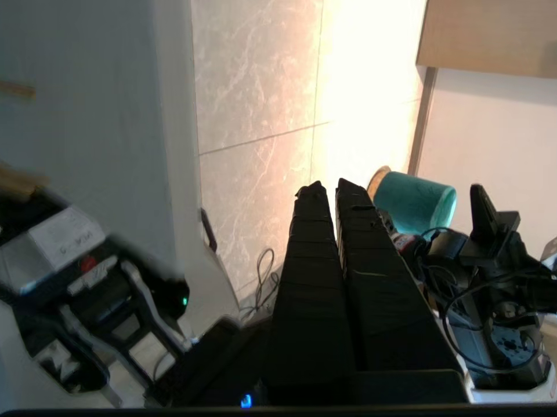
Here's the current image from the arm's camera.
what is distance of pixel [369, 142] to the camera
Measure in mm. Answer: Around 2085 millimetres
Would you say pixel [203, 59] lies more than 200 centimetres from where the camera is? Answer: No
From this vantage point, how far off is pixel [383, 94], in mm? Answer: Around 2002 millimetres
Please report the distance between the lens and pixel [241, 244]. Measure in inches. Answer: Around 59.9 inches
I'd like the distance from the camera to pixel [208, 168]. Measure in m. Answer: Around 1.232 metres
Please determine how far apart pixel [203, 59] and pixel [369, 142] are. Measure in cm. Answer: Around 124.2 centimetres
